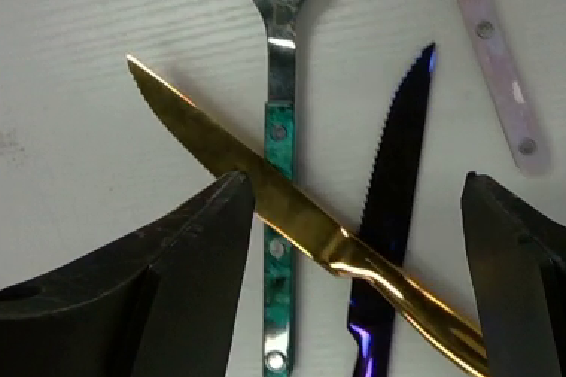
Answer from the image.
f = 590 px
To line up with the gripper, the pinkish handle at (486,32) should be shifted sideways, as seen in the image, to the left.
Carrying the gold knife at (285,207) to the dark blue knife at (390,197) means a horizontal move to the right in the frame.
Sliding the gold knife at (285,207) over to the pinkish handle at (486,32) would move it in the image in this vertical direction: up.
